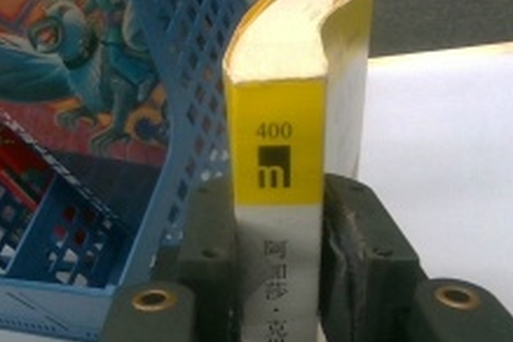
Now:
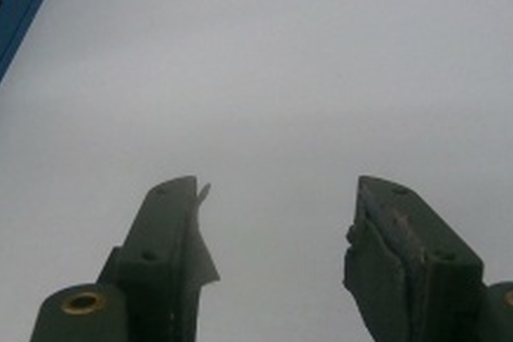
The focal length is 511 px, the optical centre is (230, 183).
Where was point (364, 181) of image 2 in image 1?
on the gripper
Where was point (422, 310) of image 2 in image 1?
on the gripper
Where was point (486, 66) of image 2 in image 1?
out of view
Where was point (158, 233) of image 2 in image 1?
on the gripper
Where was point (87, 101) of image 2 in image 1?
hidden
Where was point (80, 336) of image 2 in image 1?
on the gripper
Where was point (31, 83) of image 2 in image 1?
hidden
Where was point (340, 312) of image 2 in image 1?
out of view
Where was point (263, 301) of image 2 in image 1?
out of view
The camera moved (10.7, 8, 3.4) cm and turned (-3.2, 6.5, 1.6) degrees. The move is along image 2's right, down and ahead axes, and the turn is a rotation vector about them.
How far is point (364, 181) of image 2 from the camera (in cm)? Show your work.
Match in image 1: it moves with the camera, so can't triangulate
Estimated depth ≈ 9.9 cm
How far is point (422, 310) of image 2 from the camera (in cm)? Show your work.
Match in image 1: it moves with the camera, so can't triangulate
Estimated depth ≈ 7.3 cm
